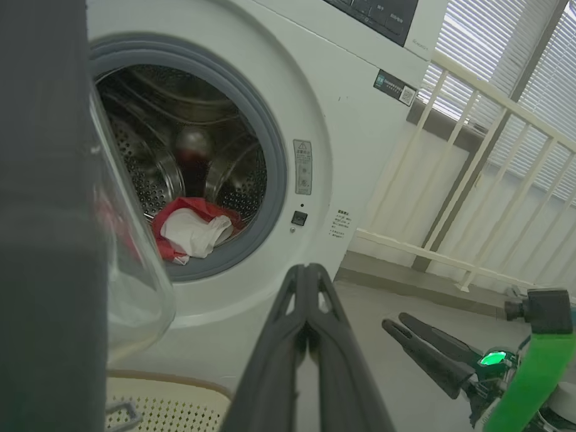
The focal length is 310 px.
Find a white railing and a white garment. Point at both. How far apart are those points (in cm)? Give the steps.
White railing: pixel (574, 253), depth ≈ 197.0 cm
White garment: pixel (192, 234), depth ≈ 54.8 cm
Offset across the image ≈ 193.7 cm
Depth offset = 197.0 − 54.8 = 142.2 cm
Total distance = √(offset across the image² + depth offset²) = √(193.7² + 142.2²) = 240.3 cm
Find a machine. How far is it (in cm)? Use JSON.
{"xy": [300, 70], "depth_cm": 39.3}
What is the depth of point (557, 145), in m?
1.60
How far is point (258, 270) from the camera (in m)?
0.52
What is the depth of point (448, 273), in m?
1.96
